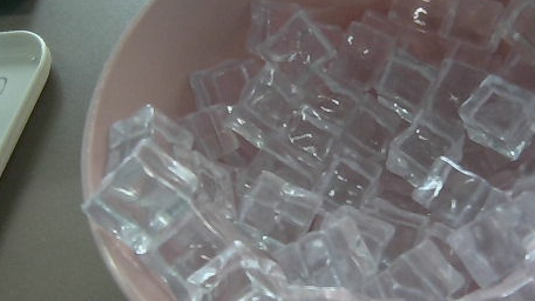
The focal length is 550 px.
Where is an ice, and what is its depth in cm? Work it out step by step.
Position in the image: (500, 118)
Opposite edges: (469, 99), (534, 132)
Size in pixels = √((534 − 469)² + (132 − 99)²) = 73 px
Physical size ≈ 2.7 cm
Distance from the camera = focal length × physical size ÷ size in pixels = 550 × 2.7 ÷ 73 = 20.3 cm
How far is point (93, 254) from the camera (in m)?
0.273
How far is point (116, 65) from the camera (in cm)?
19.5
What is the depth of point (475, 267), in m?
0.176
